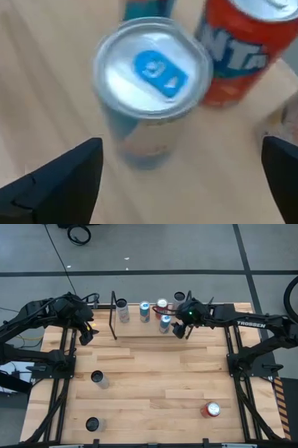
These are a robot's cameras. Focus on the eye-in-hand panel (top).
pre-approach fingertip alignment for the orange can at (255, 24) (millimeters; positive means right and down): (+45, -36)
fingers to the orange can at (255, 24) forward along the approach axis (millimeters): 76
